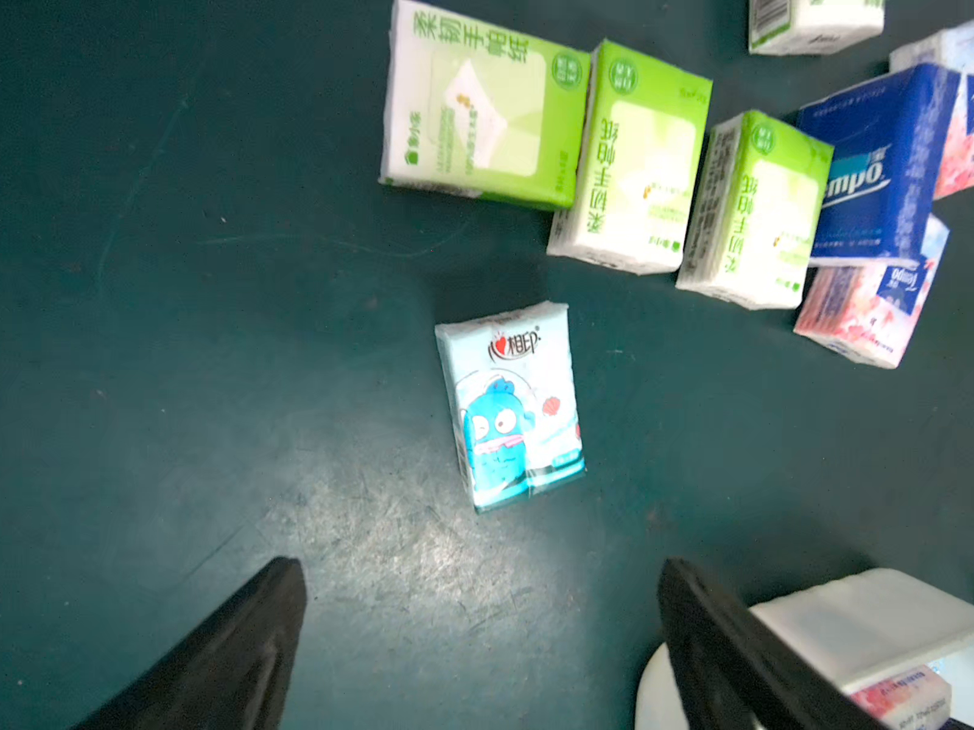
### what's the forward distance to the teal packet at (509, 405) from the fingertips along the approach axis
In cm, please.
around 7.3cm

